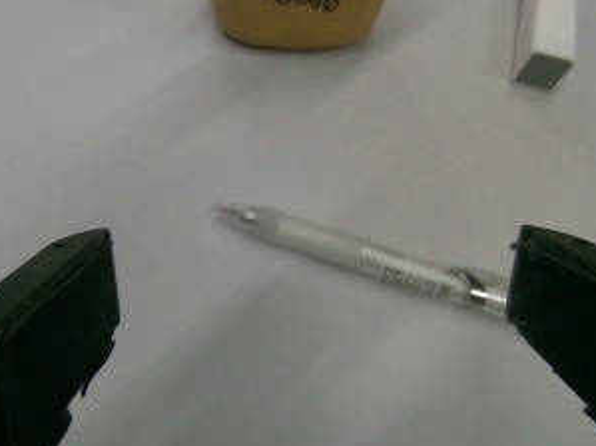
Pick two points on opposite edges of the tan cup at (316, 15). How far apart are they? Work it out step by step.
Actual size ≈ 7.4 cm
Opposite edges: (216, 15), (377, 15)
Apparent size = 377 − 216 = 161 px
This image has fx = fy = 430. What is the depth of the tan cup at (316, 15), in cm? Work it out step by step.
Distance = focal length × actual size / apparent size = 430 × 7.4 / 161 = 19.8 cm
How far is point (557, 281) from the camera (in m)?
0.08
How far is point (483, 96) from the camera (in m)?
0.20
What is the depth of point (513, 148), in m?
0.19
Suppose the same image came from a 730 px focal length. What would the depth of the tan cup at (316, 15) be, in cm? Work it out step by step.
Distance = focal length × actual size / apparent size = 730 × 7.4 / 161 = 33.6 cm
